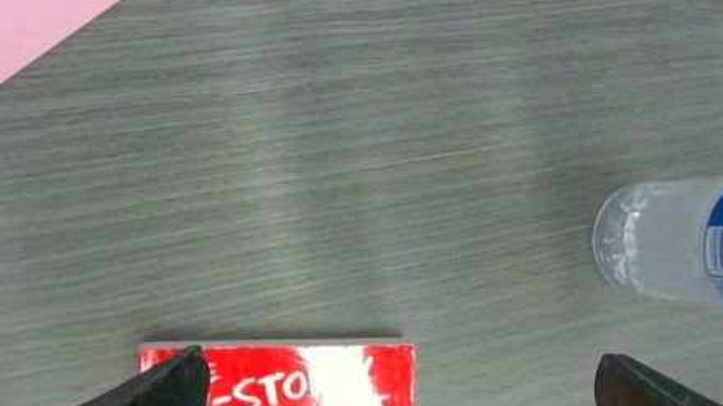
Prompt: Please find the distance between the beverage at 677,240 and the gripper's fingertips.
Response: roughly 19.2 centimetres

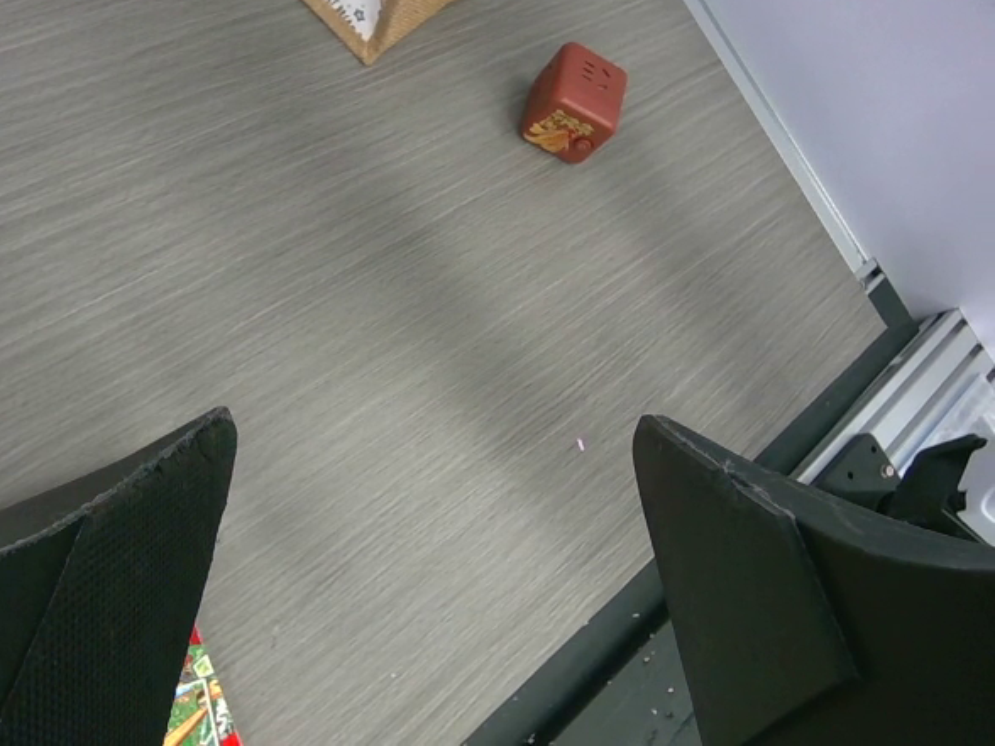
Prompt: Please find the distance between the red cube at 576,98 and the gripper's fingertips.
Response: roughly 37.8 centimetres

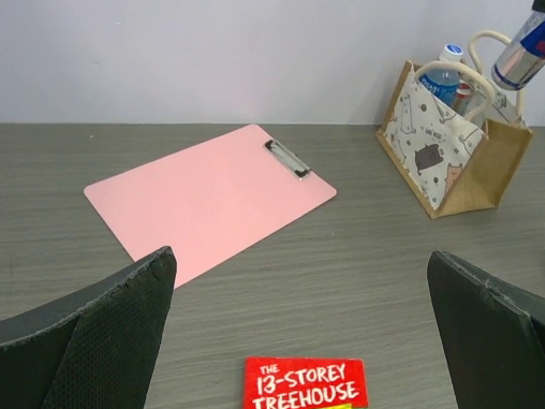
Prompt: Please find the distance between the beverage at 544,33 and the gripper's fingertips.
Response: roughly 44.8 centimetres

